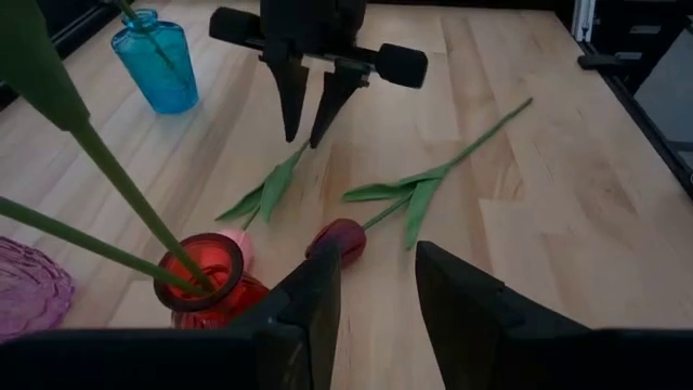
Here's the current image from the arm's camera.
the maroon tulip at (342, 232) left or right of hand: left
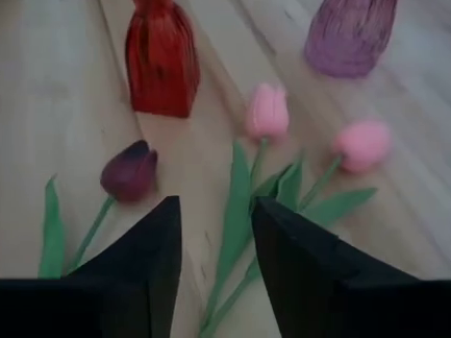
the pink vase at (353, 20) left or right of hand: right
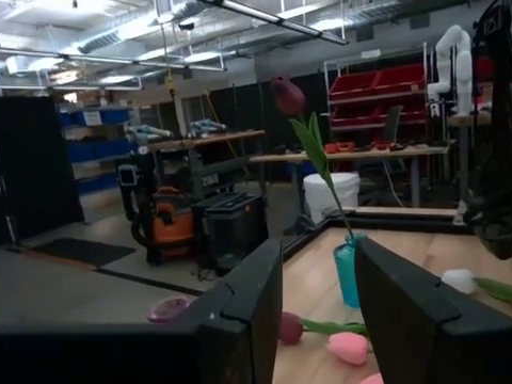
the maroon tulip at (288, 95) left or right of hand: left
